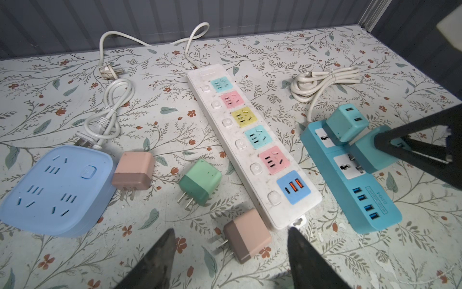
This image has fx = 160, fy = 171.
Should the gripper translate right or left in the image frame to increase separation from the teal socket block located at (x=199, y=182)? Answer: Right
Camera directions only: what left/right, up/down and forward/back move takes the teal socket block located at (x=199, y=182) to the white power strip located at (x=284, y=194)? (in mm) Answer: Right: 109 millimeters, down: 13 millimeters, back: 5 millimeters
